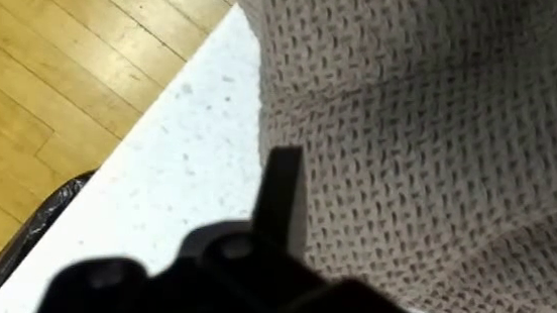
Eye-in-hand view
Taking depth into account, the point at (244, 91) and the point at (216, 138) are 0.021 m apart.
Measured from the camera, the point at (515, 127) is 0.182 m away.
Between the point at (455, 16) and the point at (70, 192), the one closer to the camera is the point at (455, 16).
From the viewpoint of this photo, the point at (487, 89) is 0.191 m away.
